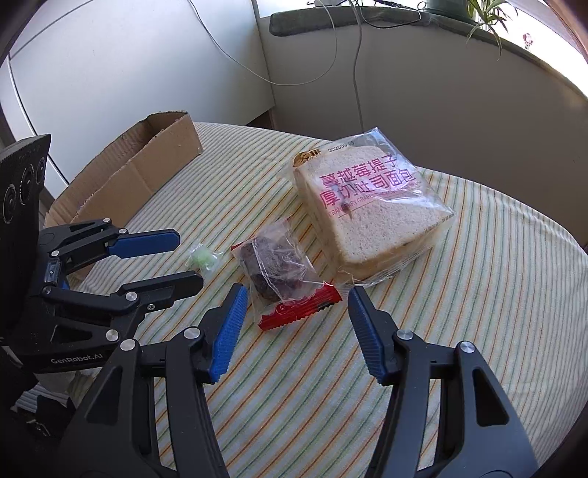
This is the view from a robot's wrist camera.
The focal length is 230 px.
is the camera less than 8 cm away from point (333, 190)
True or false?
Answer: false
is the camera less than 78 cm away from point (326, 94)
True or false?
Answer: true
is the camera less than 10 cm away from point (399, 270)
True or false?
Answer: false
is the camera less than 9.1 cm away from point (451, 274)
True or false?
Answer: false
